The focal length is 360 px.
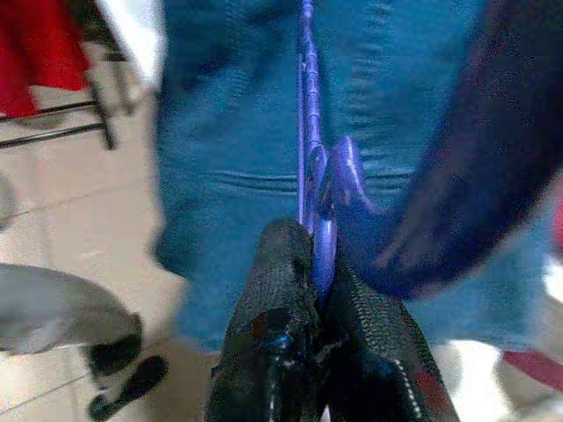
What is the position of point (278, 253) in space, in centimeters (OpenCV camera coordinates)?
(-0.1, 0.9, 6.9)

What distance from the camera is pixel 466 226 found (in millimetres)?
47

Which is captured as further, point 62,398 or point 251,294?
point 62,398

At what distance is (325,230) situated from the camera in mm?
74

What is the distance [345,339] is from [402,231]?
0.81 inches

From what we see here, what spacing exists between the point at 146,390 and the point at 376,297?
858 millimetres

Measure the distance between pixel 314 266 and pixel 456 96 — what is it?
40 millimetres

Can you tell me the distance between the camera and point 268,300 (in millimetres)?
60

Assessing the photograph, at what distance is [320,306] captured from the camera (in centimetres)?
6.8

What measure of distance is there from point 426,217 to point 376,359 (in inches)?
0.92

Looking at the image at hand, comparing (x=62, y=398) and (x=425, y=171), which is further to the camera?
(x=62, y=398)

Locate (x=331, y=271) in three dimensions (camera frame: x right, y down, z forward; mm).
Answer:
(10, 13, 70)

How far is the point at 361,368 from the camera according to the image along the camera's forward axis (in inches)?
2.21

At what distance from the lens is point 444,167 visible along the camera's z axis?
0.152ft

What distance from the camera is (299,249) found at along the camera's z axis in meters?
0.070

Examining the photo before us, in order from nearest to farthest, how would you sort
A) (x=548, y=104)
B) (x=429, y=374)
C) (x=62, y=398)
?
(x=548, y=104)
(x=429, y=374)
(x=62, y=398)

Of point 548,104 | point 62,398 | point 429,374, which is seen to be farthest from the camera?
point 62,398

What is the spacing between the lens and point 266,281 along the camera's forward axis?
0.064 metres

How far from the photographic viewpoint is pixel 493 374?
21.3 cm

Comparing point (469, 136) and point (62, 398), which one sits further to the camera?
point (62, 398)

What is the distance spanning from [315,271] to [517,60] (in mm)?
47

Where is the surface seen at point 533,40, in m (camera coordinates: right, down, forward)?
(0.025, -0.017, 0.036)
